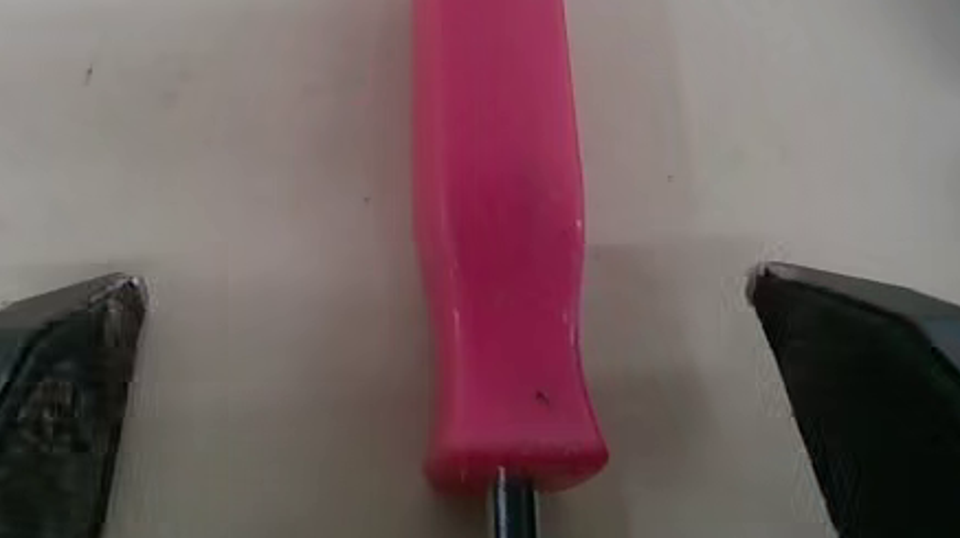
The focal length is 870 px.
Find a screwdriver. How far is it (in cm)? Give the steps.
Pixel: (497, 174)
Opposite edges: (429, 302), (578, 294)
Apparent span = sqrt((578 - 429)^2 + (302 - 294)^2) = 149 px
True span: about 1.6 cm
Distance = focal length * true span / apparent span = 870 * 1.6 / 149 = 9.3 cm
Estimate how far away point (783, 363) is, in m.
0.09
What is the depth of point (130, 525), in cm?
8.9
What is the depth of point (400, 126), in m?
0.11
